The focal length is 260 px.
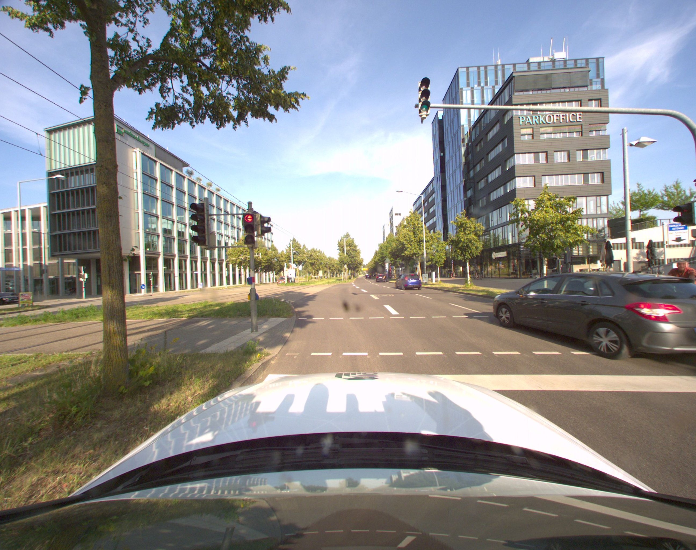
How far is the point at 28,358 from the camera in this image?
194 inches

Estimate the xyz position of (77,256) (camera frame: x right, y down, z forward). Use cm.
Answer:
(-4540, -284, 4289)

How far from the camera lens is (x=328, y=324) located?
25.9 ft

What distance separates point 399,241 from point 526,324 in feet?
110

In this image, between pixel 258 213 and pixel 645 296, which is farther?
pixel 258 213

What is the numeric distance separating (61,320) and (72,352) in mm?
7120

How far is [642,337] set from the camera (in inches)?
154

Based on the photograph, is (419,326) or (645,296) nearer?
(645,296)

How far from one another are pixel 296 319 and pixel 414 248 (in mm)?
30804

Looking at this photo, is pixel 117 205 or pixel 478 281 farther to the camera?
pixel 478 281

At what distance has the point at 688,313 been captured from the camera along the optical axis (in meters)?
3.60

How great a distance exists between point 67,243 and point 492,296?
206 feet

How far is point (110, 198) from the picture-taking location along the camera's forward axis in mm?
3095

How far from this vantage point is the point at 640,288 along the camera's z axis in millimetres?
4136

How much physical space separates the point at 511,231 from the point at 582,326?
138 feet

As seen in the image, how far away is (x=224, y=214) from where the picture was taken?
703 cm

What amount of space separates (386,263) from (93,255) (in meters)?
55.0

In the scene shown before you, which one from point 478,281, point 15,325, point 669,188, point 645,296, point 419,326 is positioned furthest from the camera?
point 669,188

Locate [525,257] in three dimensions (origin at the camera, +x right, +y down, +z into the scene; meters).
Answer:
(28.84, -2.62, 43.44)

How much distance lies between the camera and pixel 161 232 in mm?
49263

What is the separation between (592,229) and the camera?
38.9 feet

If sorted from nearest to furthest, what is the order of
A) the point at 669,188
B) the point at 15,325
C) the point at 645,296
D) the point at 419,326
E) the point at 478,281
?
the point at 645,296, the point at 419,326, the point at 15,325, the point at 478,281, the point at 669,188

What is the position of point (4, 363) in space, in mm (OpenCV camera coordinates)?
(-6220, 1586, 4645)
